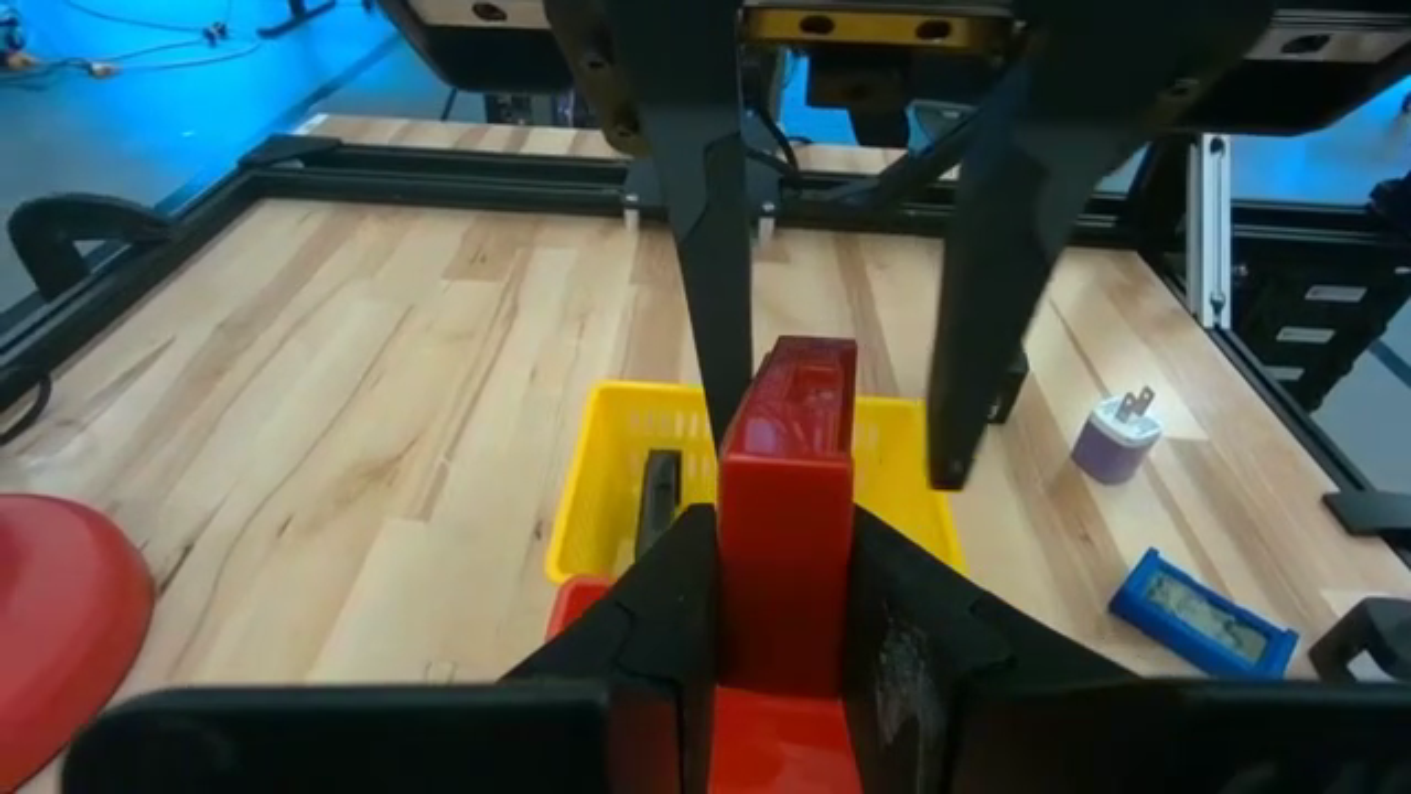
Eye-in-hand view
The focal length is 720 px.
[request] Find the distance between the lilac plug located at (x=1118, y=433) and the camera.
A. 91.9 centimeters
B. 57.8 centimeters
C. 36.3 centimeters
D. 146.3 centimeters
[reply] C
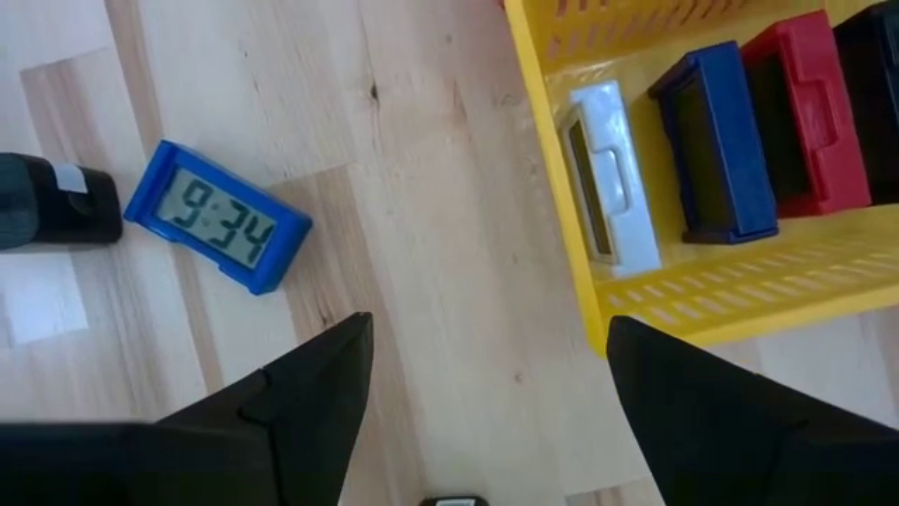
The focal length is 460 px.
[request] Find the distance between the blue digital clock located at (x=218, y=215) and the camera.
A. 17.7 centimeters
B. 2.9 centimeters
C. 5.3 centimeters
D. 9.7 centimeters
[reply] A
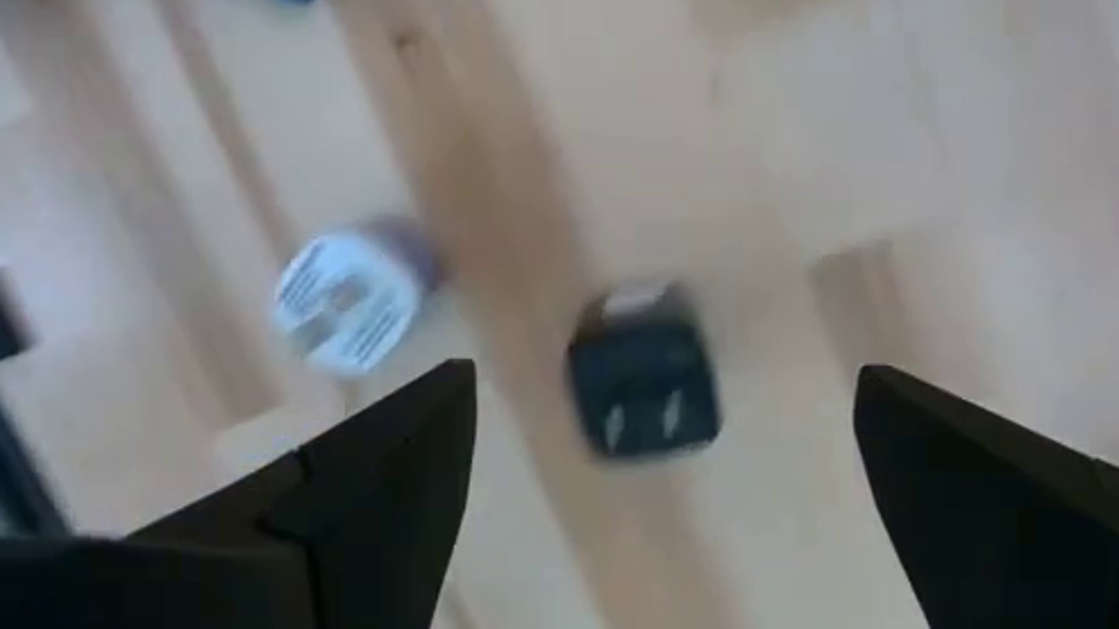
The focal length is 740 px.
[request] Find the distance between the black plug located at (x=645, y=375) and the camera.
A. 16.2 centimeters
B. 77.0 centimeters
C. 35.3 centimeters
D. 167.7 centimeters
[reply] A
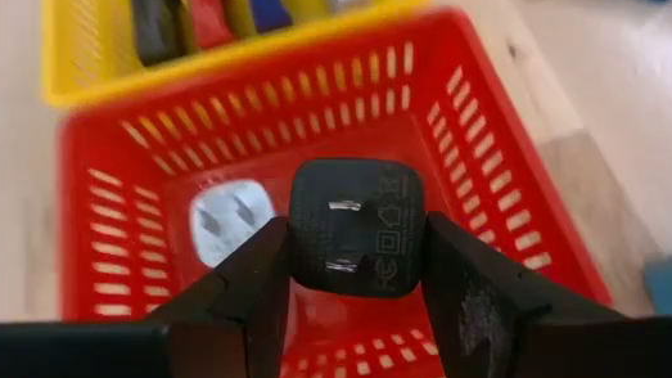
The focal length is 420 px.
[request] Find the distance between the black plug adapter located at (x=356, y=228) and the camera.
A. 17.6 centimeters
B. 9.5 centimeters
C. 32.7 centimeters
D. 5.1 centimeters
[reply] B
